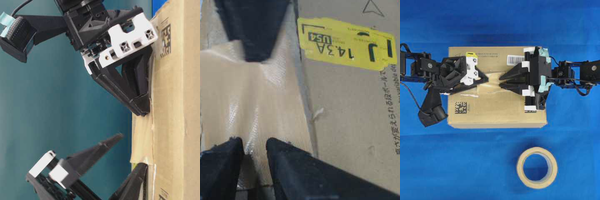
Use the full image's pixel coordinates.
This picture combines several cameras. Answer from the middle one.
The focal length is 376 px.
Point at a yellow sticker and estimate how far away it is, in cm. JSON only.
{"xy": [345, 44], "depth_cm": 22.0}
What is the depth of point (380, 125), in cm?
19.8
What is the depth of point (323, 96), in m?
0.199
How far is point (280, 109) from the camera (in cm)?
18.4
